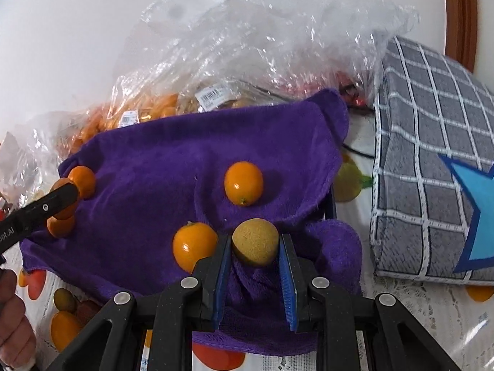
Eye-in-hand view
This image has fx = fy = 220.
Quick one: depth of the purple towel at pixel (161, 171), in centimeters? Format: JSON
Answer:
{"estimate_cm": 23.4}
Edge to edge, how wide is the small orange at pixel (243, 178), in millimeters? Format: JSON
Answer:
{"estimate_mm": 30}
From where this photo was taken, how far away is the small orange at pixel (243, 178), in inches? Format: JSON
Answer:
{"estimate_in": 6.5}
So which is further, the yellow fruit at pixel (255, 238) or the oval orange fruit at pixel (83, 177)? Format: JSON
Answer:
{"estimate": "oval orange fruit"}
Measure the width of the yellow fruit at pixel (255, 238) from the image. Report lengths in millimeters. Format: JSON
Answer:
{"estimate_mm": 24}
